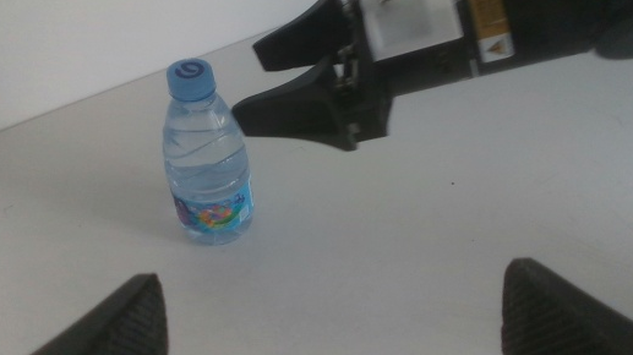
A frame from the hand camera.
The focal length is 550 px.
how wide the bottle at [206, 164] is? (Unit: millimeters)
approx. 63 millimeters
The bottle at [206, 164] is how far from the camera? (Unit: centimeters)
approx. 41.7 centimeters
